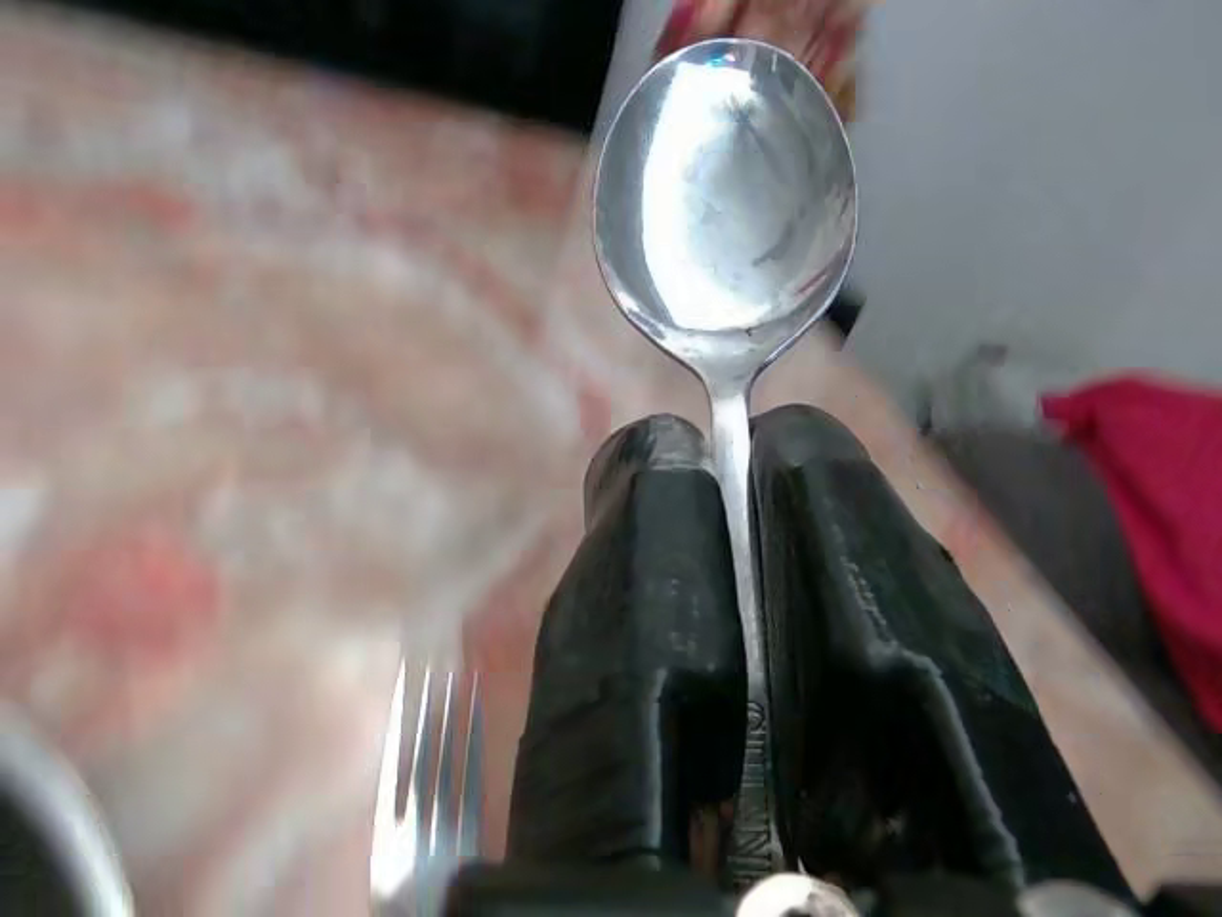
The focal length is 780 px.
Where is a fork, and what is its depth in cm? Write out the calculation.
Position in the image: (426, 810)
Endpoints: (379, 786), (480, 792)
Size in pixels = sqrt((480 - 379)^2 + (792 - 786)^2) = 101 px
Physical size: about 2.5 cm
Depth = focal length * physical size / size in pixels = 780 * 2.5 / 101 = 19.3 cm
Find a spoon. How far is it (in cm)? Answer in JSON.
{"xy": [722, 186], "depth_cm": 12.1}
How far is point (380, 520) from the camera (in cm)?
26.5
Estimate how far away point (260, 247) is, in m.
0.41
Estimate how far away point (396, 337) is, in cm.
37.3
